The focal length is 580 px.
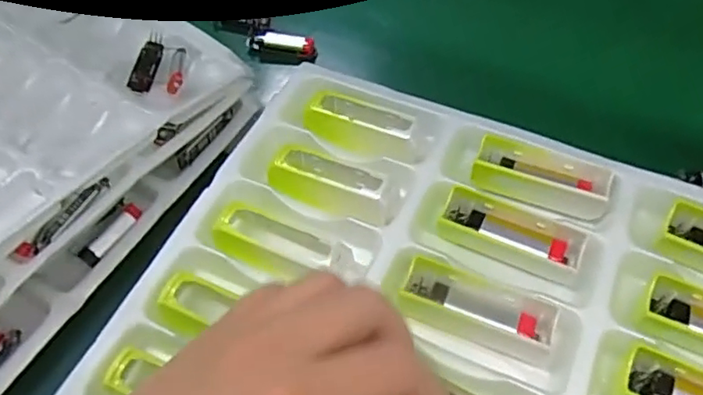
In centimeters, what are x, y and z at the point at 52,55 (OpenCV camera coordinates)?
(-24.7, -11.8, 48.3)

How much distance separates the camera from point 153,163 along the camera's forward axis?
17.92 inches

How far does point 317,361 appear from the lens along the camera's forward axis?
20.3 centimetres

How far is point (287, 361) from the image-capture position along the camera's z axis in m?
0.200

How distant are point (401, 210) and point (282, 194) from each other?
74mm

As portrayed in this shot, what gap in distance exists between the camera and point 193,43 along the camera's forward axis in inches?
19.95

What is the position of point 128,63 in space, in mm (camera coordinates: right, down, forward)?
(-184, -111, 483)

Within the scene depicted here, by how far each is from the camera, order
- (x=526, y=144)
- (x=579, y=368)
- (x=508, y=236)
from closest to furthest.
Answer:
(x=579, y=368), (x=508, y=236), (x=526, y=144)

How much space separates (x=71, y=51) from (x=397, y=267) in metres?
0.350

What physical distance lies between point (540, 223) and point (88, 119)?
12.89 inches

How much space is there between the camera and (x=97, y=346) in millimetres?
303

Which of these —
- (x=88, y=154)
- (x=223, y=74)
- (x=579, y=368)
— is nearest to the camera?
(x=579, y=368)

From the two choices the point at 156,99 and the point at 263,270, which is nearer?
the point at 263,270

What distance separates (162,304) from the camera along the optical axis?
0.313 m

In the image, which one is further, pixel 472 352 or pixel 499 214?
pixel 499 214

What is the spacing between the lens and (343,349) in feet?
0.694

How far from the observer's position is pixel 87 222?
42.4 cm

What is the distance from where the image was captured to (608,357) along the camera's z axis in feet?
1.007

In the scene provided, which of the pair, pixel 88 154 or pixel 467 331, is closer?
pixel 467 331

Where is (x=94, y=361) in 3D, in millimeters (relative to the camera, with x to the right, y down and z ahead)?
(-132, 84, 299)

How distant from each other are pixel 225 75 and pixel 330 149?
164 millimetres

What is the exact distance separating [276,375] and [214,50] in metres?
0.370

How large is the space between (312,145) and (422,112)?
0.074m
